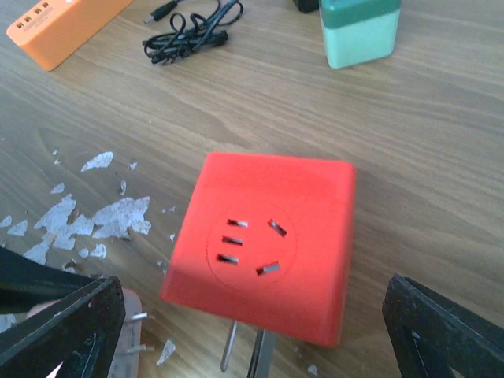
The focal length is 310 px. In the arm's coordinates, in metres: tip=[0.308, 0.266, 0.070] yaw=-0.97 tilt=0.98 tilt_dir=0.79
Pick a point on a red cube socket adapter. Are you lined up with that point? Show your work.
Red cube socket adapter: at (261, 256)
Spot straight below the gripper: (254, 296)
Offset right in the picture ≈ 0.002 m
Offset up in the picture ≈ 0.012 m
Picture right, in the arm's axes = (cos(yaw), sin(yaw)) = (cos(-0.97), sin(-0.97)) = (0.565, -0.825)
Picture up, in the arm's axes = (-sin(yaw), cos(yaw)) = (0.825, 0.565)
Move = offset right × picture right + offset up × picture up = 0.002 × (0.565, -0.825) + 0.012 × (0.825, 0.565) = (0.011, 0.005) m
Goal = tip + move = (0.308, 0.266) + (0.011, 0.005) = (0.319, 0.271) m
Length of the move = √(0.011² + 0.005²) = 0.012 m
Lined up (within 0.02 m)? 0.012 < 0.02, so yes
